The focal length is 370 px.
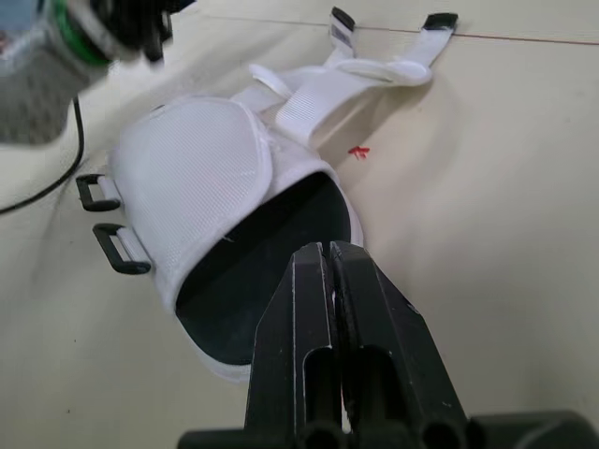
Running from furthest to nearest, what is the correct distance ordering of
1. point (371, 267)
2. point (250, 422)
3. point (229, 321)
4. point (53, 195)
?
point (53, 195)
point (229, 321)
point (371, 267)
point (250, 422)

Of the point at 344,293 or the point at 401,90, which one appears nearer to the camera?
the point at 344,293

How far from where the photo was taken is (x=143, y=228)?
6.30 inches

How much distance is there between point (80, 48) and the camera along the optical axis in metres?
0.265

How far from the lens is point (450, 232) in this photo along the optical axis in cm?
16.3

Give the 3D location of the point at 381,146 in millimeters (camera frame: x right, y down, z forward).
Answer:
(49, -47, 217)

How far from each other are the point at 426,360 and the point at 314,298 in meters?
0.022

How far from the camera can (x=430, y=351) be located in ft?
0.204

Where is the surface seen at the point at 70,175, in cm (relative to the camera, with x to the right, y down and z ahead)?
(-20.7, -4.6, 33.2)

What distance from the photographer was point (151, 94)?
0.410 m

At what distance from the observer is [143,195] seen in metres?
0.166

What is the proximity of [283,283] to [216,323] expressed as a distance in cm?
8.0

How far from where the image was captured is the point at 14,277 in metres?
0.256

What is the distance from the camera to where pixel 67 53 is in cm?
26.7

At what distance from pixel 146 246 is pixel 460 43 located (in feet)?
0.843

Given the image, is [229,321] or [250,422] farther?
[229,321]

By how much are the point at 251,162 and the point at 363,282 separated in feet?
0.312

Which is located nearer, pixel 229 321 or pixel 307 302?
pixel 307 302

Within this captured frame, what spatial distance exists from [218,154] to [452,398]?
0.435 feet

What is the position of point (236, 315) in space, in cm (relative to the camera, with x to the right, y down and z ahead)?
(-2.4, 3.5, 14.3)

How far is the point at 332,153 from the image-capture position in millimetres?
225

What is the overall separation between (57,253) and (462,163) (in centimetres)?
27.1

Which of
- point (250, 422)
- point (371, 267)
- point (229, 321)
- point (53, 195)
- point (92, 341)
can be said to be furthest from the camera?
point (53, 195)
